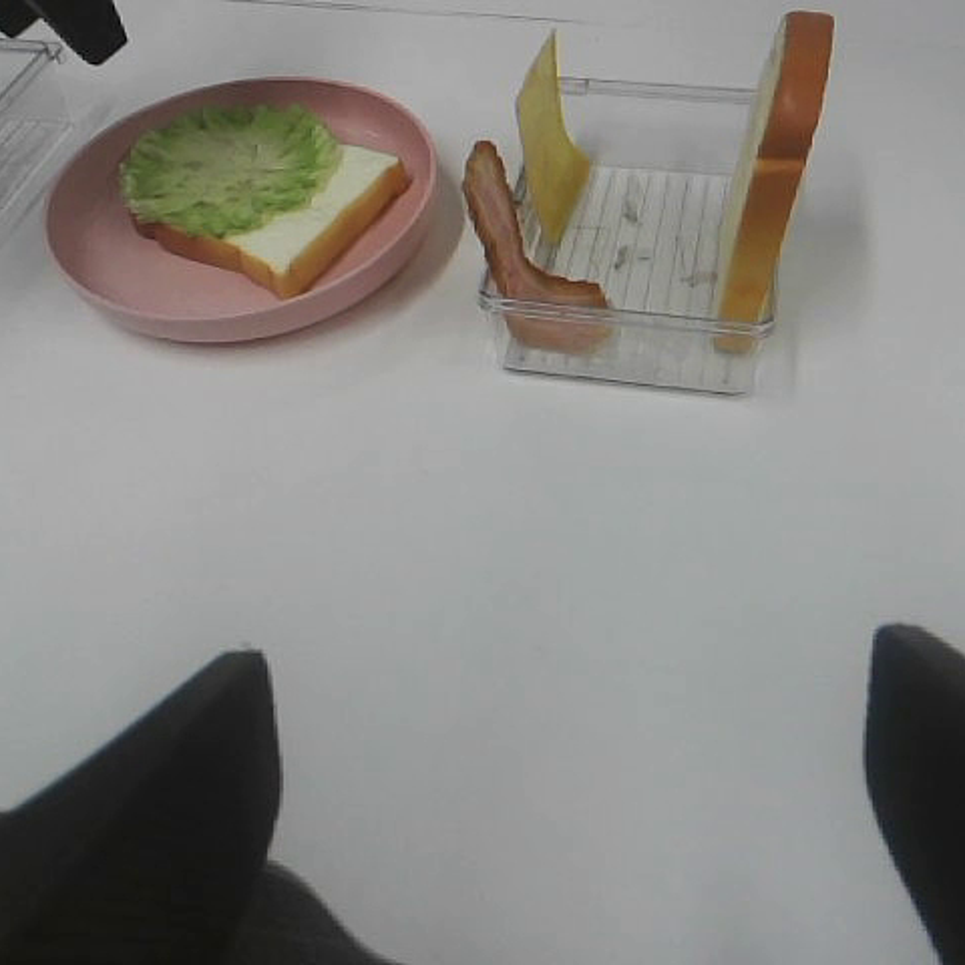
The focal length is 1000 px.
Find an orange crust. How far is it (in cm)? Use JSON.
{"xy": [206, 250], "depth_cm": 52.3}
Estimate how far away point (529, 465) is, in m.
0.446
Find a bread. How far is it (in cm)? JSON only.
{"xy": [779, 135], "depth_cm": 40.5}
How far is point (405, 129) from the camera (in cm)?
57.0
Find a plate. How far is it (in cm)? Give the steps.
Location: (157, 292)
Edge pixels: (47, 210), (431, 210)
Size in the image = 431 - 47 = 384 px
True size ≈ 20.0 cm
Depth = focal length · true size / size in the image = 1000 · 20.0 / 384 = 52.1 cm
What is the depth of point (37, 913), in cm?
6.8
